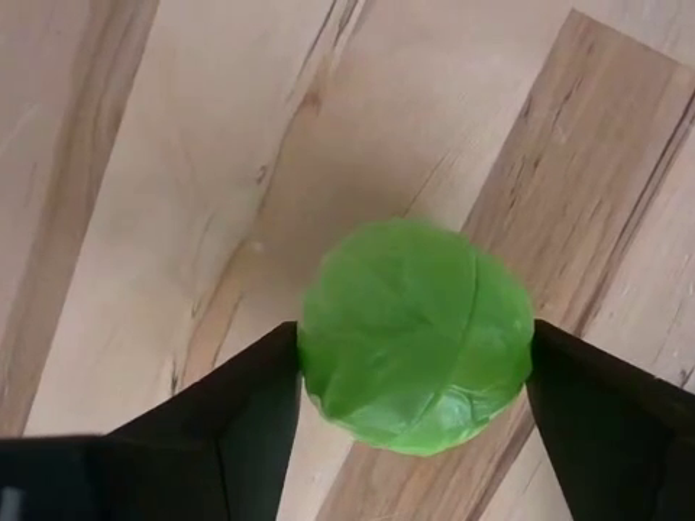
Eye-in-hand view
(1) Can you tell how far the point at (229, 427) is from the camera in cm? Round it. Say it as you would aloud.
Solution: Six centimetres
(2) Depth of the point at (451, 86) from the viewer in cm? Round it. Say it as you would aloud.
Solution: Eleven centimetres
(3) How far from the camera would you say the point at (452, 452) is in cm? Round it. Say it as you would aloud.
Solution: Thirteen centimetres
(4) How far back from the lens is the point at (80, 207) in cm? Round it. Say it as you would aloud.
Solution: Twelve centimetres
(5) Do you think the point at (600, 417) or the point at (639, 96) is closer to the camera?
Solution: The point at (600, 417)
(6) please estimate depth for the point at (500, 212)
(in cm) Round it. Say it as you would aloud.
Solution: Twelve centimetres
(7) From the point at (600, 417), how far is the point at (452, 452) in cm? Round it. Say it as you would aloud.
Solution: Seven centimetres
